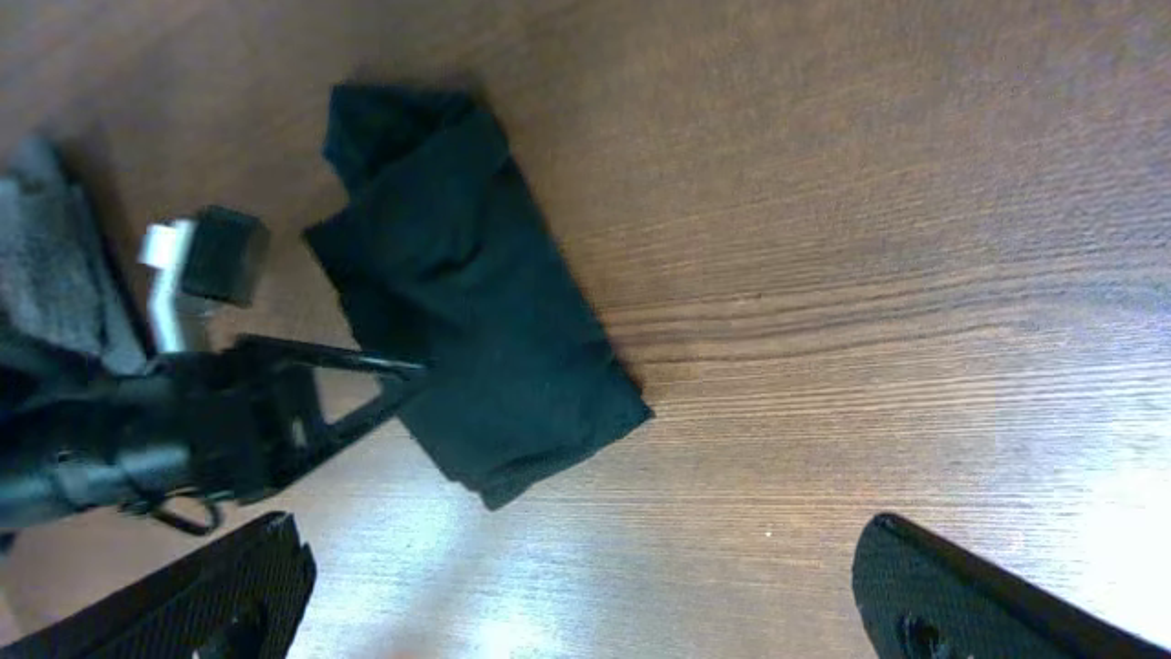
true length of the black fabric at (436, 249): 24.3 cm
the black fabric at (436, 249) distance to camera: 31.7 cm
